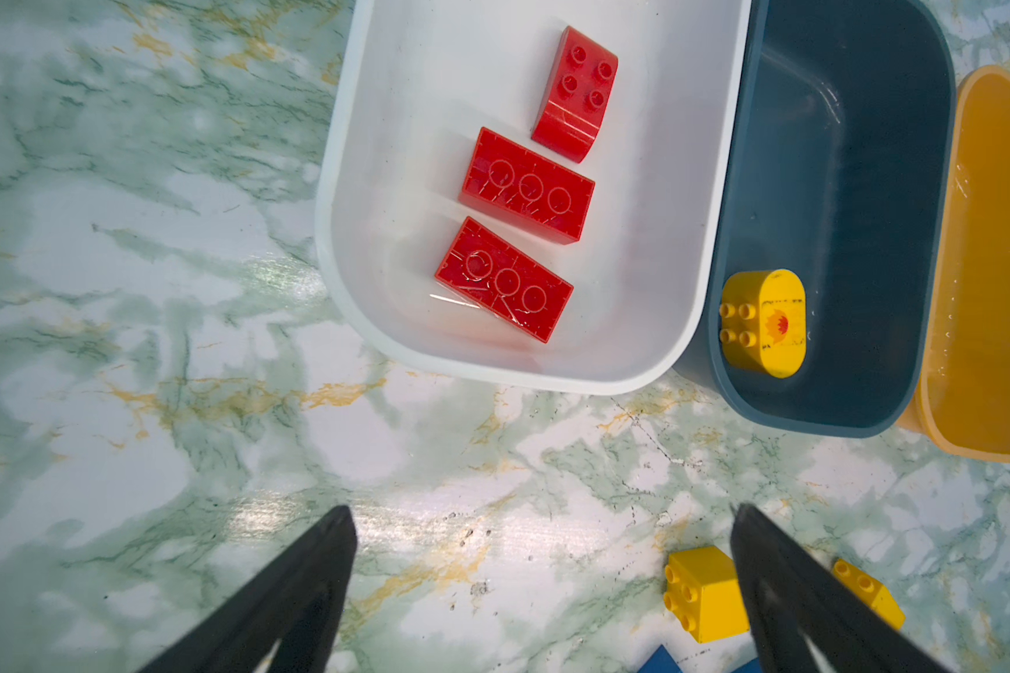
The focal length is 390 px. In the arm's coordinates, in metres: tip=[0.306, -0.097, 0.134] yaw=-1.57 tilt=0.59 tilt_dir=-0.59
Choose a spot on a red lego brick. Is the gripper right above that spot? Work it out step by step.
Red lego brick: pixel (488, 271)
Going straight down, the gripper lands at: (455, 404)
Offset right in the picture ≈ 0.011 m
Offset up in the picture ≈ 0.066 m
Picture right, in the arm's axes = (cos(yaw), sin(yaw)) = (cos(-1.57), sin(-1.57)) = (0.001, -1.000)
Picture up, in the arm's axes = (-sin(yaw), cos(yaw)) = (1.000, 0.001)
Move = offset right · picture right + offset up · picture up = 0.011 · (0.001, -1.000) + 0.066 · (1.000, 0.001) = (0.066, -0.011) m
Goal = tip + move = (0.306, -0.097) + (0.066, -0.011) = (0.372, -0.108) m
Length of the move = √(0.066² + (-0.011)²) = 0.067 m
Lined up (within 0.02 m)? 0.067 ≥ 0.02, so no
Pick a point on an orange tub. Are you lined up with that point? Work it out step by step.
Orange tub: pixel (984, 400)
Going straight down, the gripper lands at: (455, 404)
Offset right in the picture ≈ 0.416 m
Offset up in the picture ≈ -0.022 m
Picture right, in the arm's axes = (cos(yaw), sin(yaw)) = (cos(-1.57), sin(-1.57)) = (0.001, -1.000)
Picture up, in the arm's axes = (-sin(yaw), cos(yaw)) = (1.000, 0.001)
Move = offset right · picture right + offset up · picture up = 0.416 · (0.001, -1.000) + (-0.022) · (1.000, 0.001) = (-0.022, -0.416) m
Goal = tip + move = (0.306, -0.097) + (-0.022, -0.416) = (0.284, -0.513) m
Length of the move = √((-0.022)² + (-0.416)²) = 0.417 m
Lined up (within 0.02 m)? 0.417 ≥ 0.02, so no
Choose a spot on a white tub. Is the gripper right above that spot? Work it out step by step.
White tub: pixel (453, 41)
Going straight down, the gripper lands at: (455, 404)
Offset right in the picture ≈ -0.004 m
Offset up in the picture ≈ 0.181 m
Picture right, in the arm's axes = (cos(yaw), sin(yaw)) = (cos(-1.57), sin(-1.57)) = (0.001, -1.000)
Picture up, in the arm's axes = (-sin(yaw), cos(yaw)) = (1.000, 0.001)
Move = offset right · picture right + offset up · picture up = -0.004 · (0.001, -1.000) + 0.181 · (1.000, 0.001) = (0.181, 0.004) m
Goal = tip + move = (0.306, -0.097) + (0.181, 0.004) = (0.487, -0.093) m
Length of the move = √(0.181² + 0.004²) = 0.181 m
Lined up (within 0.02 m)? 0.181 ≥ 0.02, so no
